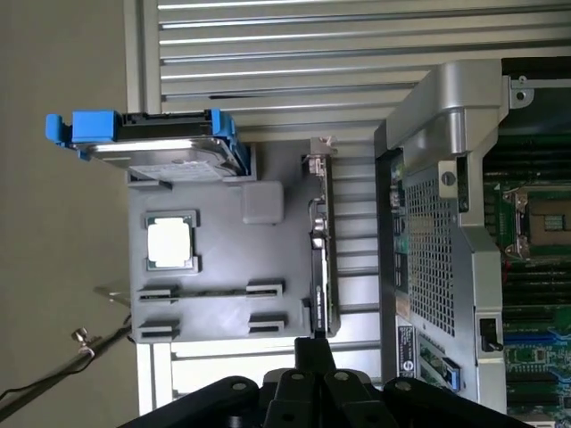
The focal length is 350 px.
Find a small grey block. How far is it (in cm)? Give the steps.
Position in the image: (260, 203)
Opposite edges: (262, 181), (262, 224)
Apparent size = 224 - 181 = 43 px
Actual size ≈ 2.8 cm
Distance from the camera = focal length · actual size / apparent size = 350 · 2.8 / 43 = 22.8 cm
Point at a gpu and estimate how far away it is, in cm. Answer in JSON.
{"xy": [321, 245], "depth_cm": 29.3}
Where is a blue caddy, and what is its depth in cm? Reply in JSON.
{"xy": [147, 144], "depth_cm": 22.7}
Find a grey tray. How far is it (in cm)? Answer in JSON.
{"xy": [215, 304], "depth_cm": 36.9}
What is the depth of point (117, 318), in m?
1.216
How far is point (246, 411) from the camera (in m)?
0.097
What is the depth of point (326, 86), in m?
0.387
